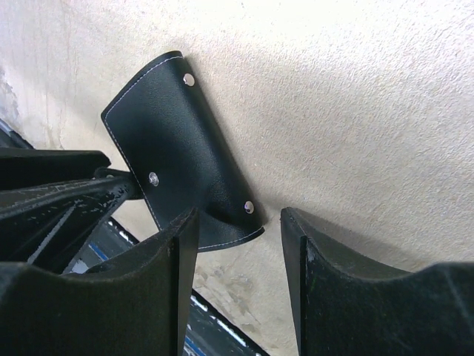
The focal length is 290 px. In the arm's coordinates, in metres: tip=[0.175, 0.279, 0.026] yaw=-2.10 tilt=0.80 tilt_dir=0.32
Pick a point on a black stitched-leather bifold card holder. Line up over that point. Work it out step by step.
Black stitched-leather bifold card holder: at (160, 122)
Where the gripper would land: (245, 209)
Error right in the picture ~ -0.050 m
Error up in the picture ~ 0.042 m
Picture right, in the arm's axes = (cos(yaw), sin(yaw)) = (cos(-2.10), sin(-2.10)) = (-0.505, -0.863)
Picture up, in the arm's axes = (-sin(yaw), cos(yaw)) = (0.863, -0.505)
Move = error right * picture right + error up * picture up = -0.050 * (-0.505, -0.863) + 0.042 * (0.863, -0.505) = (0.061, 0.022) m
New position = tip + move = (0.175, 0.279) + (0.061, 0.022) = (0.236, 0.301) m
Length of the move = sqrt(0.061**2 + 0.022**2) = 0.065 m
Lined up to begin with (within 0.02 m)? 0.065 >= 0.02, so no
